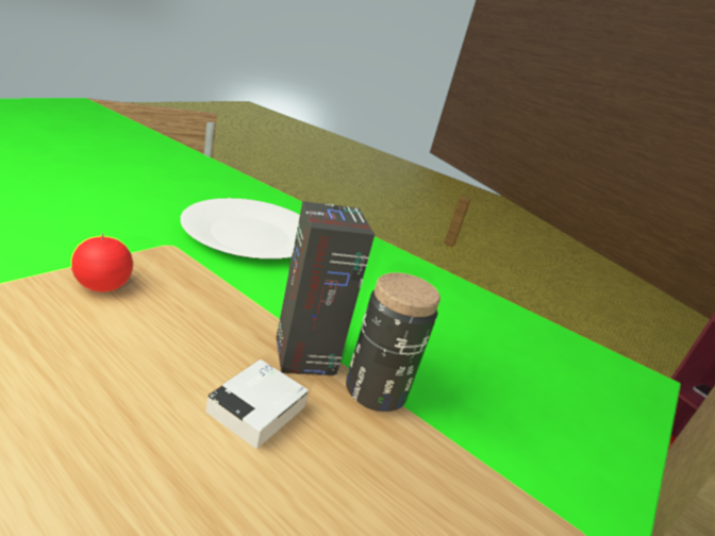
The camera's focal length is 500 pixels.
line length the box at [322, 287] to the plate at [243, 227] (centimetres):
43
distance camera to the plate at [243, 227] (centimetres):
92
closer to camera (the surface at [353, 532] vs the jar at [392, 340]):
surface at [353, 532]
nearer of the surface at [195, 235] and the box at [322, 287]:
box at [322, 287]
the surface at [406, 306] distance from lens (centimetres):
51
